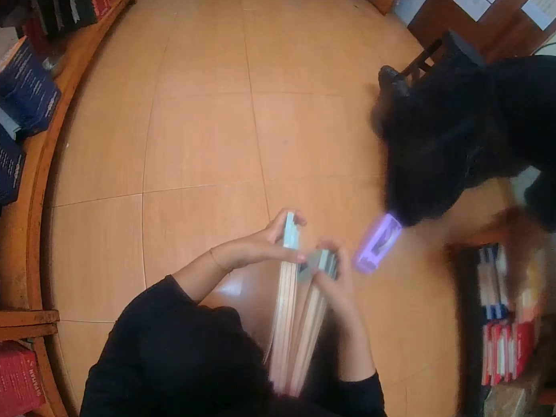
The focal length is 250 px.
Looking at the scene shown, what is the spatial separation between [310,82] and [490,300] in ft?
3.809

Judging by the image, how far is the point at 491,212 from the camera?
0.800 metres

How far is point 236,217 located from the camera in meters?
0.747

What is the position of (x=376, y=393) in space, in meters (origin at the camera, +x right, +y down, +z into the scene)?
(0.177, 0.339, 0.328)

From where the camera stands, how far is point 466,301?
0.711 m

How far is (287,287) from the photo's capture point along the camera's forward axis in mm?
364

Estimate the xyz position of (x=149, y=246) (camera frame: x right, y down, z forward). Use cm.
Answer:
(-38.4, 11.0, 65.6)

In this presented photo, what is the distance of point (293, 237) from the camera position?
1.285 feet

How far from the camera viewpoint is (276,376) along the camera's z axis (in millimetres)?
315

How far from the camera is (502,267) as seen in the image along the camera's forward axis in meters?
0.568

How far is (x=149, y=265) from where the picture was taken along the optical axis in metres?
0.637

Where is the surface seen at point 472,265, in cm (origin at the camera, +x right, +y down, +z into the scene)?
(74.9, 21.7, 70.6)

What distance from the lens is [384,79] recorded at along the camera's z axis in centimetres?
86.0

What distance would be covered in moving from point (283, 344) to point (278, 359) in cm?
2.6
